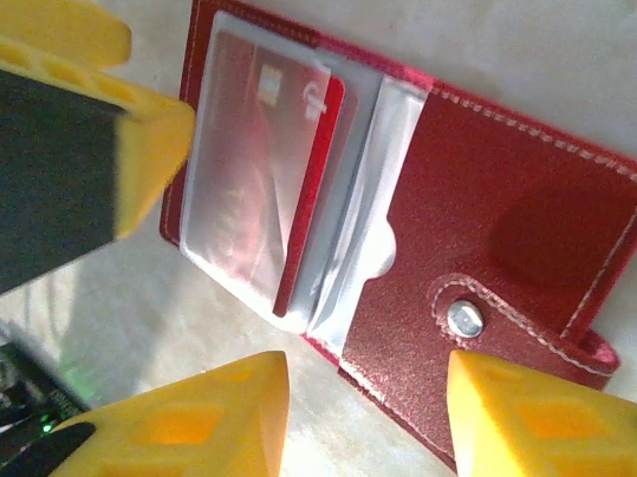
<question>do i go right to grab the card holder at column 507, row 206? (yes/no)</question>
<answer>yes</answer>
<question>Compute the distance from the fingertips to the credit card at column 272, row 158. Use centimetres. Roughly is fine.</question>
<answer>8 cm</answer>
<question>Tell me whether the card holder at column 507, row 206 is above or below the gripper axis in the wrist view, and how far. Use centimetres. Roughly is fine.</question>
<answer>up by 2 cm</answer>
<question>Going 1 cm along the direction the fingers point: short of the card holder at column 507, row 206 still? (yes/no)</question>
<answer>yes</answer>
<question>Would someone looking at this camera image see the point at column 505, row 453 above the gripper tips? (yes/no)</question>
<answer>no</answer>
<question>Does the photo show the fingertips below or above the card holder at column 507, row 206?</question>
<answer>below</answer>
